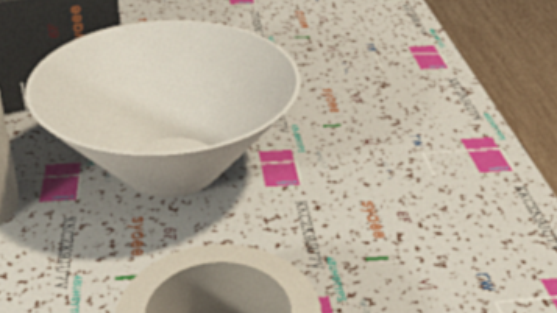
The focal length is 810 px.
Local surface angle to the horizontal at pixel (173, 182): 52 degrees
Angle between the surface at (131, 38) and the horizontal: 54 degrees
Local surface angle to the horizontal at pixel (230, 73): 53 degrees
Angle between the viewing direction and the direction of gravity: 55 degrees
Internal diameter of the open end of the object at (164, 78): 18.2 cm
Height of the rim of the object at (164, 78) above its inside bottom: 7.3 cm
